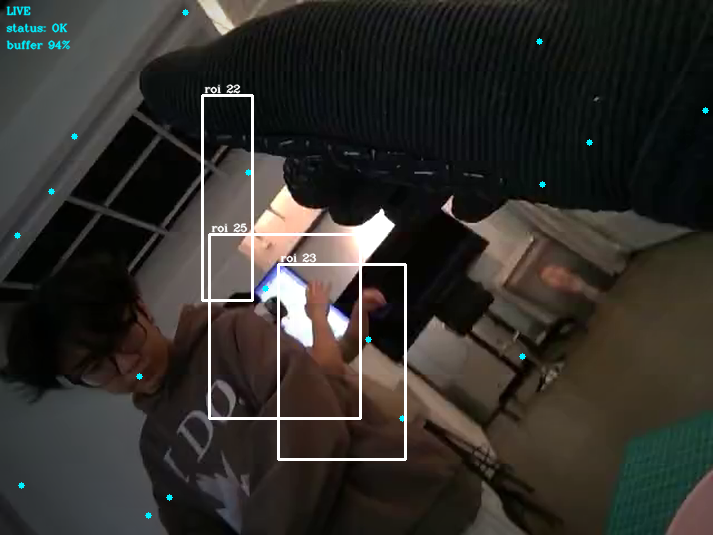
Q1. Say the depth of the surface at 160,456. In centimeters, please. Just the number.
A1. 76.6

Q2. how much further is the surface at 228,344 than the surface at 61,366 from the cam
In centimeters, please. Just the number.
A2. 12.7

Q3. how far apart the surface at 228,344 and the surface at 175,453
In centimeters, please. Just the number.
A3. 20.4

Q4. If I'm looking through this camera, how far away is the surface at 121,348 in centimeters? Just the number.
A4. 65.6

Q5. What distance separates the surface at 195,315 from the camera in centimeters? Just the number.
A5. 80.4

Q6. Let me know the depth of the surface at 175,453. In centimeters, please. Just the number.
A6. 74.9

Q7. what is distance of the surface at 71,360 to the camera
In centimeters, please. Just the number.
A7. 62.3

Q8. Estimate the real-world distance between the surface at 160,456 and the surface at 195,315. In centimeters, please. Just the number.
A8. 24.5

